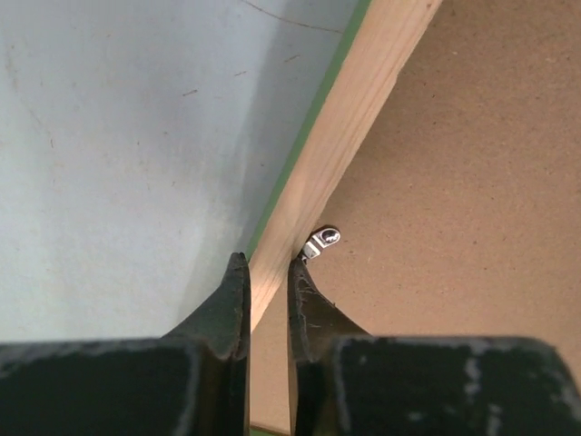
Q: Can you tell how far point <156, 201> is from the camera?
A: 15.5 cm.
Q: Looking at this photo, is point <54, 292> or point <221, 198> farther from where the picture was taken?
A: Point <54, 292>.
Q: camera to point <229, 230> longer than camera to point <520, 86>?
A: Yes.
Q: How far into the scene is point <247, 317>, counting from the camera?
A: 8.7 cm.
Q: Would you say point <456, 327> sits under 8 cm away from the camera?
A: No.
